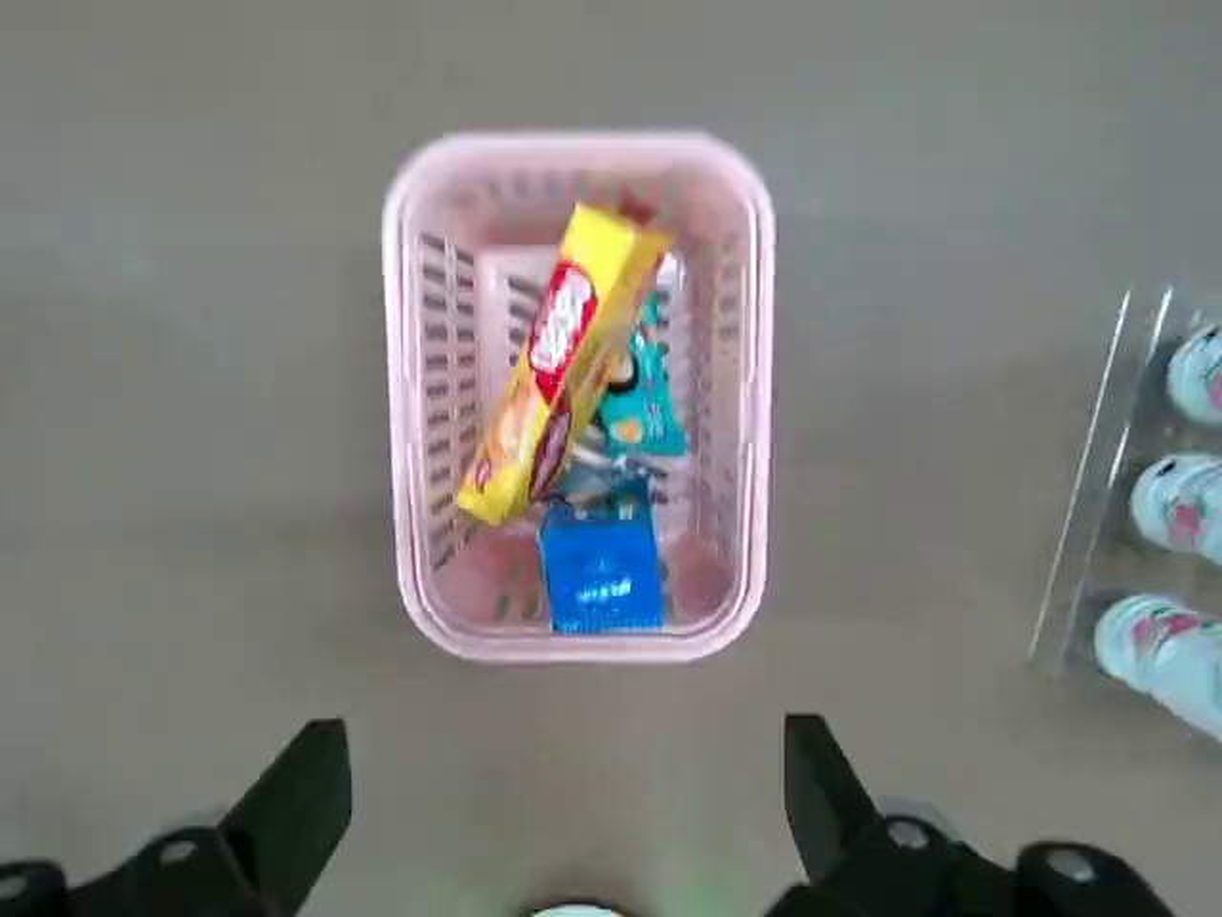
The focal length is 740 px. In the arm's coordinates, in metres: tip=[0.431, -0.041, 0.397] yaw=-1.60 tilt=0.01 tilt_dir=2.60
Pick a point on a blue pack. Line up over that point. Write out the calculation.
Blue pack: at (600, 545)
Going straight down, the gripper lands at: (607, 469)
Gap right in the image ≈ 0.000 m
Gap up in the image ≈ -0.015 m
Image right, in the arm's axes = (cos(yaw), sin(yaw)) = (cos(-1.60), sin(-1.60)) = (-0.029, -1.000)
Image up, in the arm's axes = (-sin(yaw), cos(yaw)) = (1.000, -0.029)
Move = gap right · image right + gap up · image up = 0.000 · (-0.029, -1.000) + (-0.015) · (1.000, -0.029) = (-0.015, 0.000) m
Goal = tip + move = (0.431, -0.041) + (-0.015, 0.000) = (0.416, -0.041) m
Distance to move = √((-0.015)² + 0.000²) = 0.015 m
Lined up to begin with (within 0.02 m)? 0.015 < 0.02, so yes
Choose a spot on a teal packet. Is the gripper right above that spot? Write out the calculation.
Teal packet: at (638, 421)
Going straight down, the gripper lands at: (607, 469)
Gap right in the image ≈ 0.023 m
Gap up in the image ≈ 0.037 m
Image right, in the arm's axes = (cos(yaw), sin(yaw)) = (cos(-1.60), sin(-1.60)) = (-0.029, -1.000)
Image up, in the arm's axes = (-sin(yaw), cos(yaw)) = (1.000, -0.029)
Move = gap right · image right + gap up · image up = 0.023 · (-0.029, -1.000) + 0.037 · (1.000, -0.029) = (0.036, -0.024) m
Goal = tip + move = (0.431, -0.041) + (0.036, -0.024) = (0.467, -0.065) m
Distance to move = √(0.036² + (-0.024)²) = 0.043 m
Lined up (within 0.02 m)? 0.043 ≥ 0.02, so no
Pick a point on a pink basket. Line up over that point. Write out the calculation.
Pink basket: at (482, 201)
Going straight down, the gripper lands at: (607, 469)
Gap right in the image ≈ -0.070 m
Gap up in the image ≈ 0.171 m
Image right, in the arm's axes = (cos(yaw), sin(yaw)) = (cos(-1.60), sin(-1.60)) = (-0.029, -1.000)
Image up, in the arm's axes = (-sin(yaw), cos(yaw)) = (1.000, -0.029)
Move = gap right · image right + gap up · image up = -0.070 · (-0.029, -1.000) + 0.171 · (1.000, -0.029) = (0.173, 0.065) m
Goal = tip + move = (0.431, -0.041) + (0.173, 0.065) = (0.604, 0.024) m
Distance to move = √(0.173² + 0.065²) = 0.185 m
Lined up to begin with (within 0.02 m)? 0.185 ≥ 0.02, so no
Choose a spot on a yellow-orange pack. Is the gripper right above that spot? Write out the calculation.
Yellow-orange pack: at (608, 258)
Going straight down, the gripper lands at: (607, 469)
Gap right in the image ≈ 0.004 m
Gap up in the image ≈ 0.131 m
Image right, in the arm's axes = (cos(yaw), sin(yaw)) = (cos(-1.60), sin(-1.60)) = (-0.029, -1.000)
Image up, in the arm's axes = (-sin(yaw), cos(yaw)) = (1.000, -0.029)
Move = gap right · image right + gap up · image up = 0.004 · (-0.029, -1.000) + 0.131 · (1.000, -0.029) = (0.131, -0.008) m
Goal = tip + move = (0.431, -0.041) + (0.131, -0.008) = (0.562, -0.049) m
Distance to move = √(0.131² + (-0.008)²) = 0.131 m
Lined up (within 0.02 m)? 0.131 ≥ 0.02, so no
